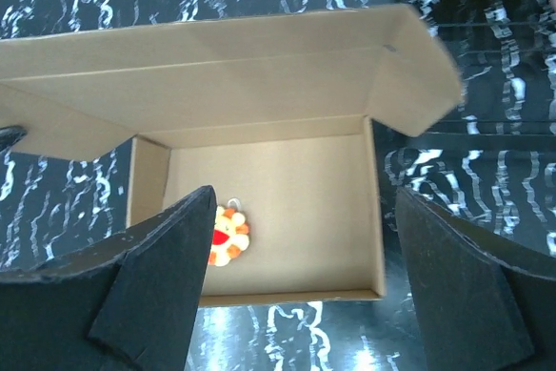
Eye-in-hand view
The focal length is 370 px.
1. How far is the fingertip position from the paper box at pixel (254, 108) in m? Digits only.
0.192
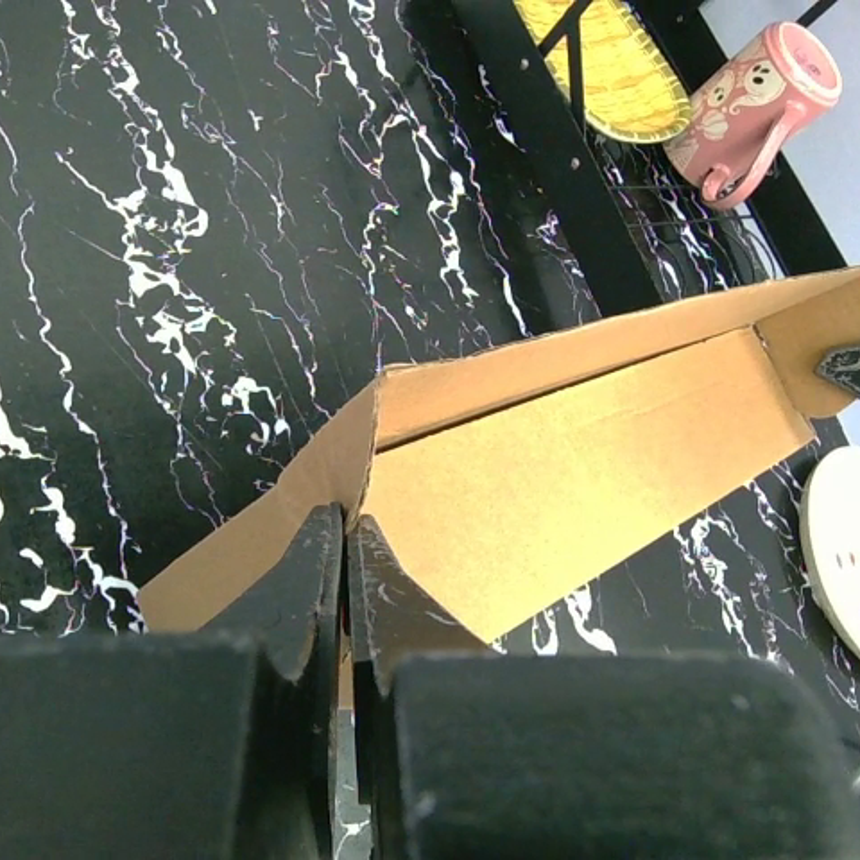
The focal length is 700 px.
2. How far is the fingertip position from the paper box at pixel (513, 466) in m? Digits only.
0.088
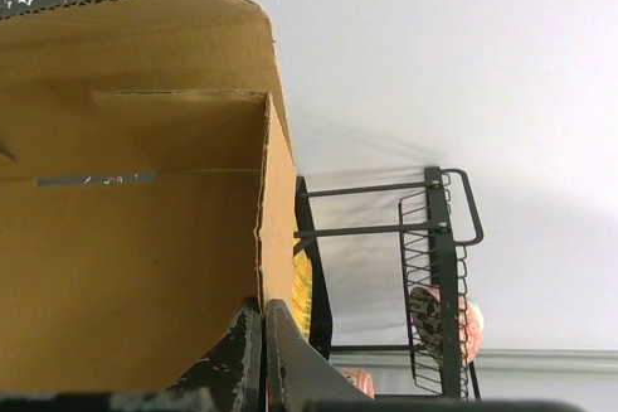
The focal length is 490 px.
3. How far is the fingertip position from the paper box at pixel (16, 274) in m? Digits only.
0.118
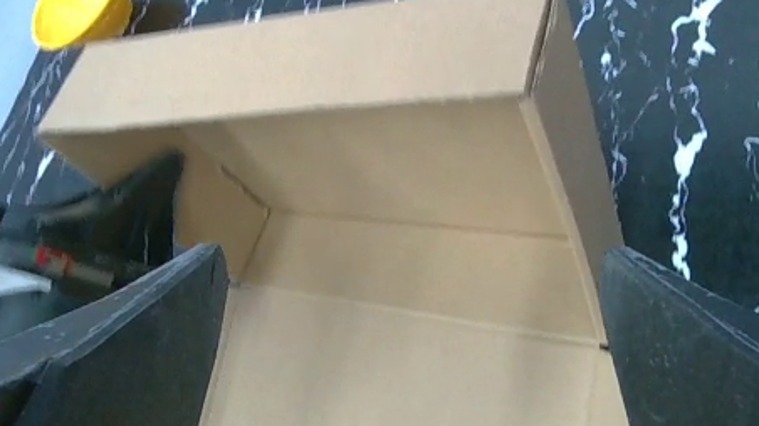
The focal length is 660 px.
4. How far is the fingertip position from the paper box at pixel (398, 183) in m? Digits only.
0.236
